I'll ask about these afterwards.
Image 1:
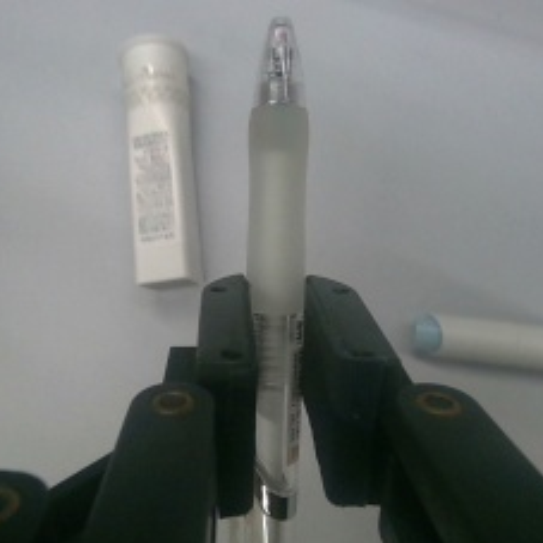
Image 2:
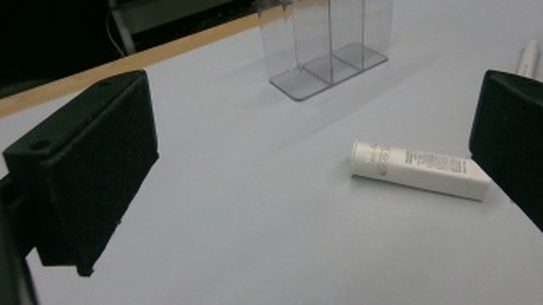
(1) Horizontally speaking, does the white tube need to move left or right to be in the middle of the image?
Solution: left
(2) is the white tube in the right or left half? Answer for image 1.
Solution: left
